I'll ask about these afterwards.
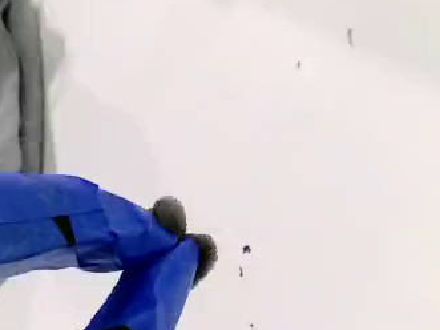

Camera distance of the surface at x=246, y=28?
Looks like 9.9 inches.

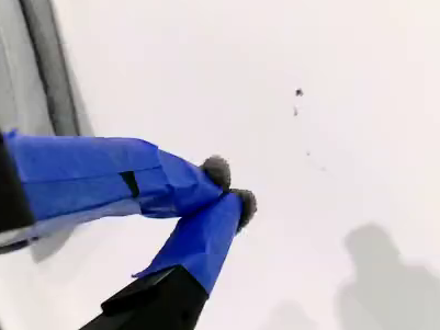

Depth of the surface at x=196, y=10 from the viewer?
I'd estimate 10.2 inches.

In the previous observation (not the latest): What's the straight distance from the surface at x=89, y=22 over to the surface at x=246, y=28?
It comes to 4.5 inches.

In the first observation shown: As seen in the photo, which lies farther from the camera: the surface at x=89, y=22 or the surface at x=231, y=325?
The surface at x=89, y=22 is deeper.

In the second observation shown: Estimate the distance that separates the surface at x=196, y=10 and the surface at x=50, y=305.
About 8.7 inches.

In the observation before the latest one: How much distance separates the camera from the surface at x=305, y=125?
Maybe 8.6 inches.

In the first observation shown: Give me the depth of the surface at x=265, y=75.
The camera is 9.3 inches from the surface at x=265, y=75.

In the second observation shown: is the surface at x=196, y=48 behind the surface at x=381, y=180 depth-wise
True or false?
true

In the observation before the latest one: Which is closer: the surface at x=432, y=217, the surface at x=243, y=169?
The surface at x=432, y=217 is closer.

